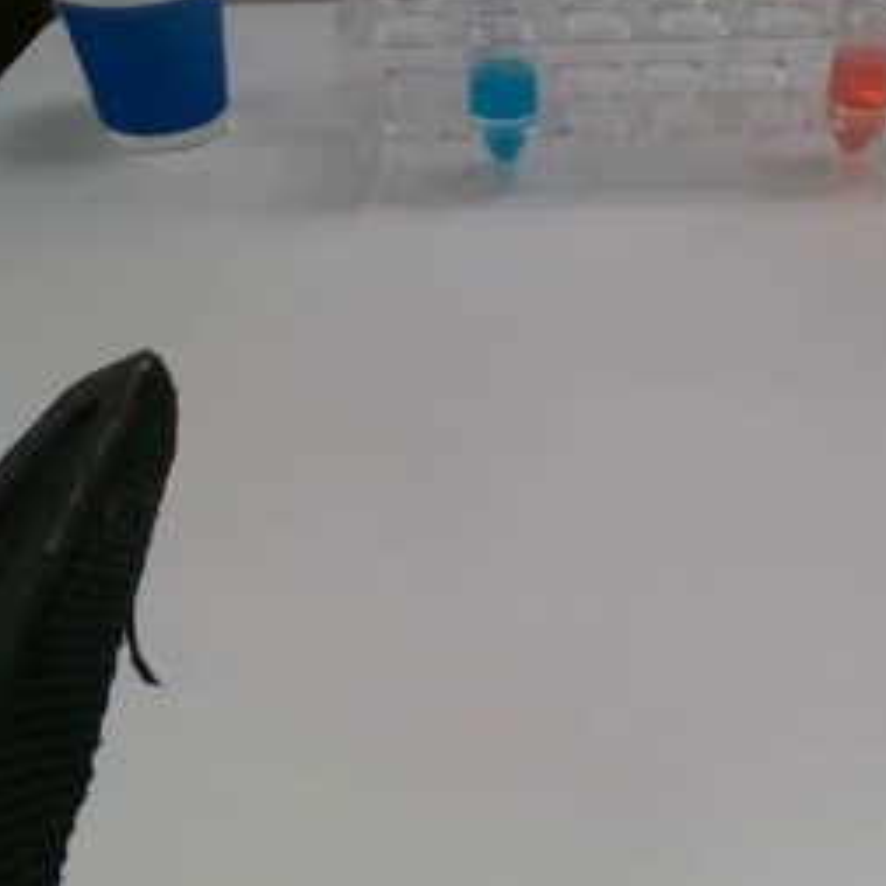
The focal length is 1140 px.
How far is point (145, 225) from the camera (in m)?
0.46
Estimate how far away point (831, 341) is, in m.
0.39
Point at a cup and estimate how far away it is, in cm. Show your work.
Pixel: (162, 68)
Edge pixels: (68, 28), (222, 20)
Size in pixels = sqrt((222 - 68)^2 + (28 - 20)^2) = 154 px
Actual size ≈ 6.4 cm
Distance = focal length * actual size / size in pixels = 1140 * 6.4 / 154 = 47.4 cm
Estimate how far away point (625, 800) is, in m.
0.26
